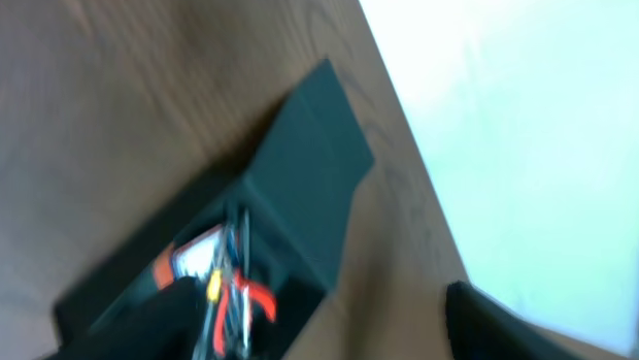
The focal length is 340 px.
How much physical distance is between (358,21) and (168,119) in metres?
0.333

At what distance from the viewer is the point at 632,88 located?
42.8 cm

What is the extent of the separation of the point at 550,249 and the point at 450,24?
52.7 cm

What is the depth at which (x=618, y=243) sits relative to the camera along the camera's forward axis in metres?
0.602

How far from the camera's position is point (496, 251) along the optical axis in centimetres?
80.1

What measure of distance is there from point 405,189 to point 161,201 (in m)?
0.465

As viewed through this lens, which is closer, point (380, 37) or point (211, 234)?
point (211, 234)

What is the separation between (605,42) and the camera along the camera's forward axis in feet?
1.341

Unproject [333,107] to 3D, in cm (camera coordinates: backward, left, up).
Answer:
(-49.6, -2.1, 10.7)

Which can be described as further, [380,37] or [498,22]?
[380,37]

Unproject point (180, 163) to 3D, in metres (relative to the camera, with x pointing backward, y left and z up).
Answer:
(-0.349, 0.144, 0.017)

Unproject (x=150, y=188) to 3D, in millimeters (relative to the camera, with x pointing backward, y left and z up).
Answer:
(-331, 166, -8)

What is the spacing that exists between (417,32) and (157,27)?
373mm

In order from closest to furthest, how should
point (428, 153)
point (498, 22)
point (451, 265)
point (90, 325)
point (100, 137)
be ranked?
point (90, 325) < point (100, 137) < point (498, 22) < point (428, 153) < point (451, 265)

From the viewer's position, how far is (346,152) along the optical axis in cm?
52.8

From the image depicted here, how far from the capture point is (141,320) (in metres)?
0.068

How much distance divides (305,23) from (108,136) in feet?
0.917

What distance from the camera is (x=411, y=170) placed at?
676 millimetres

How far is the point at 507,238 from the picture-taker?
746mm

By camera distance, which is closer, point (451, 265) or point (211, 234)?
point (211, 234)

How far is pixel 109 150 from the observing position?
30.2 centimetres

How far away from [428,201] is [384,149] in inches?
8.30

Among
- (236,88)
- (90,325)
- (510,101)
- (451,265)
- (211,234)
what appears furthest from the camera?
(451,265)
